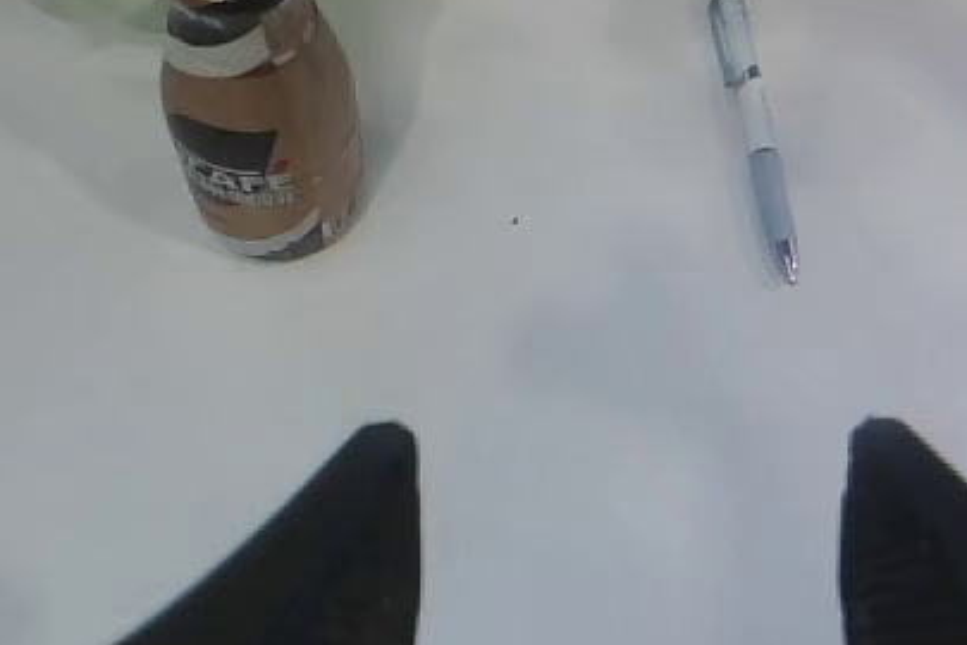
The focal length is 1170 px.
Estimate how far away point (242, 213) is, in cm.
37.8
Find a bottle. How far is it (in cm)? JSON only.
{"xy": [261, 115], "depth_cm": 33.8}
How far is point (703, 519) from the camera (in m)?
0.392
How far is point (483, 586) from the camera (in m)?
0.372
